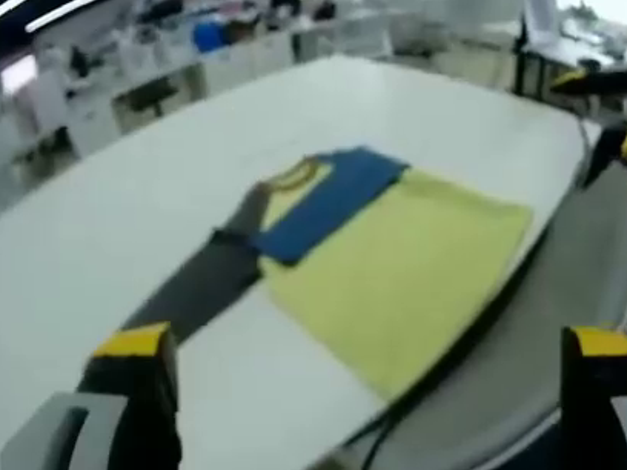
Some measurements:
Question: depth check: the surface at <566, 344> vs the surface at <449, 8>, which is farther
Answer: The surface at <449, 8>.

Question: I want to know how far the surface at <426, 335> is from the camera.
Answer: 0.344 meters.

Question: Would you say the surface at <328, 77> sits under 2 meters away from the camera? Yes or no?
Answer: Yes.

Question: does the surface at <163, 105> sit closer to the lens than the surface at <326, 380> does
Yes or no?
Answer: No.

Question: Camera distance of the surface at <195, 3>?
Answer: 4.928 meters.

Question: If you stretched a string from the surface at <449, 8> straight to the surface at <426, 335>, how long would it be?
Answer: 5.369 meters.

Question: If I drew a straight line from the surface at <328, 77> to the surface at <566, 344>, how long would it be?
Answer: 1.205 meters.

